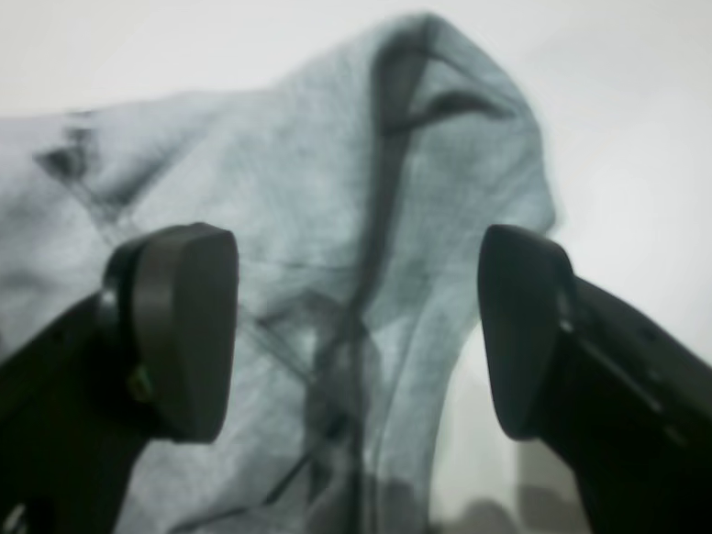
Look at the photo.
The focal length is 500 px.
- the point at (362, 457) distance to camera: 17.1 centimeters.
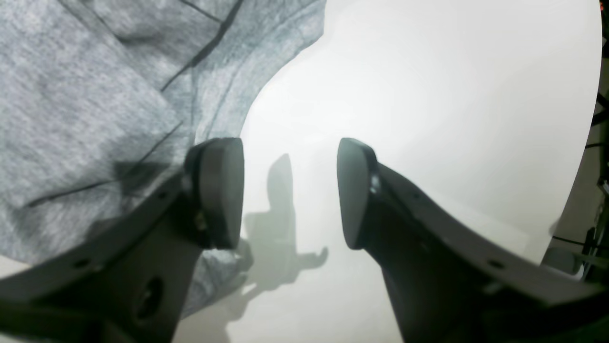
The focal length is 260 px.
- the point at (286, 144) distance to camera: 16.8 centimeters.
